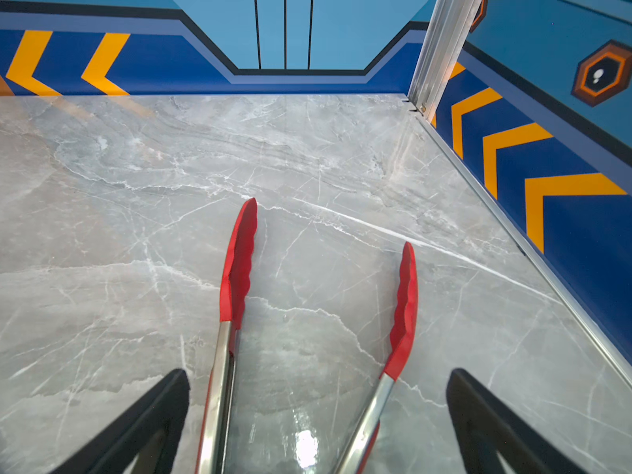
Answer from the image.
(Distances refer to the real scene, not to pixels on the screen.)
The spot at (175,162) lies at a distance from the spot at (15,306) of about 15.5 cm.
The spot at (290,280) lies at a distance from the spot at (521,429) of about 15.0 cm.
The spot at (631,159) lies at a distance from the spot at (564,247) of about 9.0 cm.
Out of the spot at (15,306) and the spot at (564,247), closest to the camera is the spot at (15,306).
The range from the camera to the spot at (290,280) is 19.8 cm.
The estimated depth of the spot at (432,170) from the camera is 29.6 cm.
